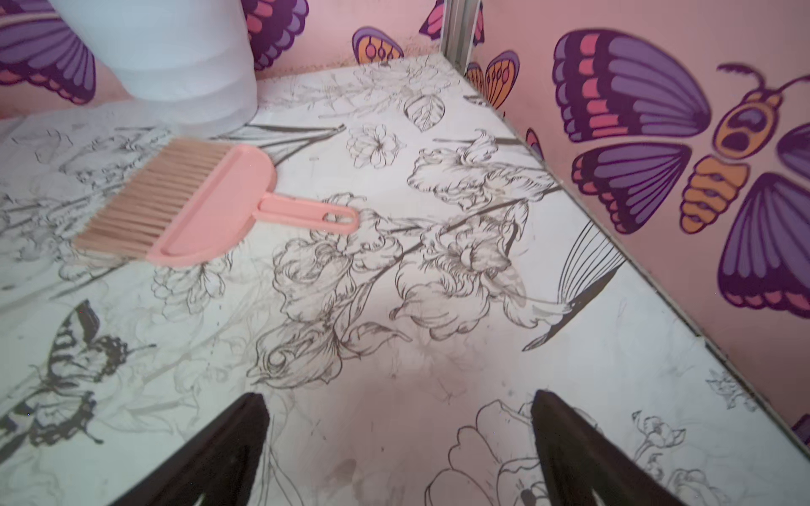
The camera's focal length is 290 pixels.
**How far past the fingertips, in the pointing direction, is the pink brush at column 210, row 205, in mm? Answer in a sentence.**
Along where the gripper points, the separation between its tips and the pink brush at column 210, row 205 is 147 mm.

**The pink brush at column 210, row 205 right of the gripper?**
No.

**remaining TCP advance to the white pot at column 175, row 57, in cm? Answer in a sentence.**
Along the gripper's pointing direction, the white pot at column 175, row 57 lies ahead of the fingertips by 18.6 cm.

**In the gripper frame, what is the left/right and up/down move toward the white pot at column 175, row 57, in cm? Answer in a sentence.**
To center the white pot at column 175, row 57 on the tool axis, the gripper moves 16.9 cm left and 11.2 cm up.

